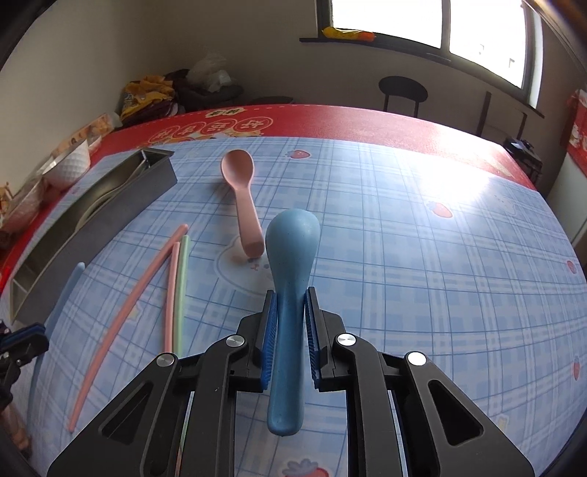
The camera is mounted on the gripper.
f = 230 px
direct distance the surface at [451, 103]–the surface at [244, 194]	129.3 cm
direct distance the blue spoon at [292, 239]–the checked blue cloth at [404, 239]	10.3 cm
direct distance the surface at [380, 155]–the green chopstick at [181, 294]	28.0 cm
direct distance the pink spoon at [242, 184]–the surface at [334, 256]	11.4 cm
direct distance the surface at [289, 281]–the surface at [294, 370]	4.9 cm
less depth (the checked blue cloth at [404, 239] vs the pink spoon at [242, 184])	the checked blue cloth
